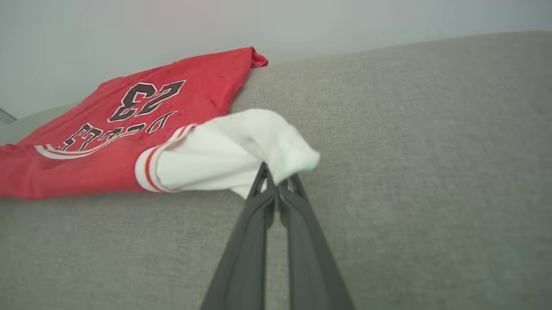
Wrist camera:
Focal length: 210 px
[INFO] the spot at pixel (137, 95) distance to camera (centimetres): 31.1
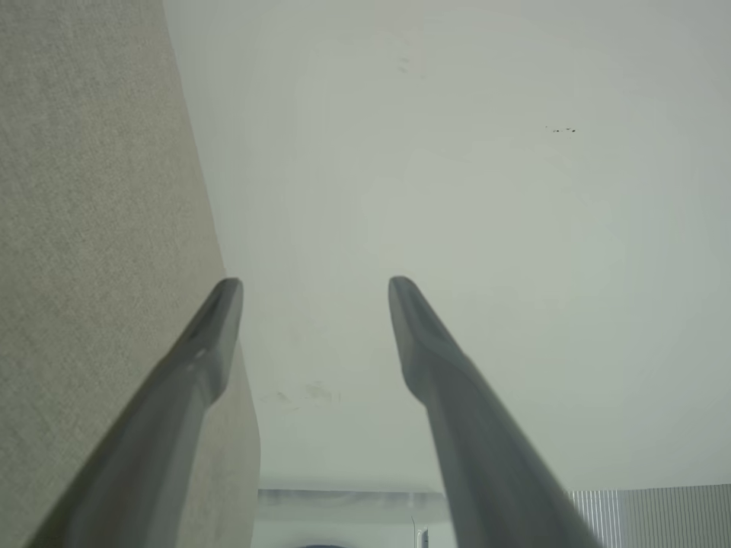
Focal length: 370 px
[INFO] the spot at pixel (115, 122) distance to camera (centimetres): 20.8
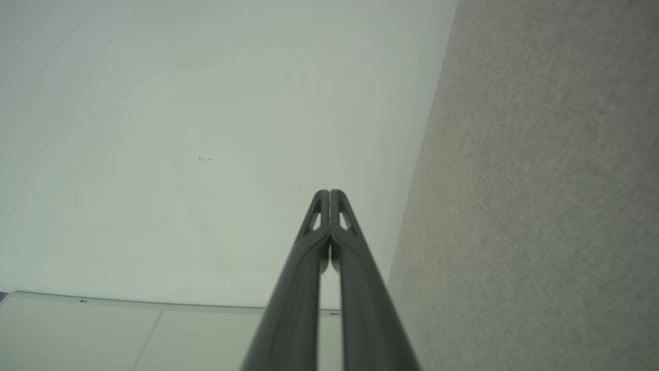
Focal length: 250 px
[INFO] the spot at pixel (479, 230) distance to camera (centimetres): 23.2
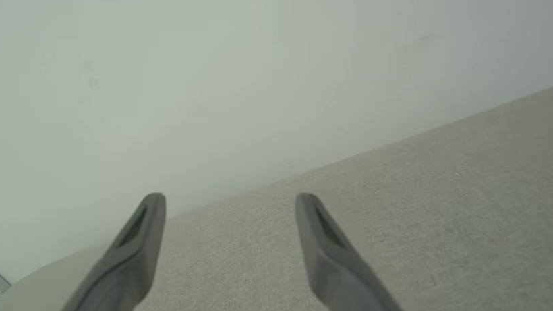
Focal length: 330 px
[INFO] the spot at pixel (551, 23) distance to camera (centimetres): 53.4
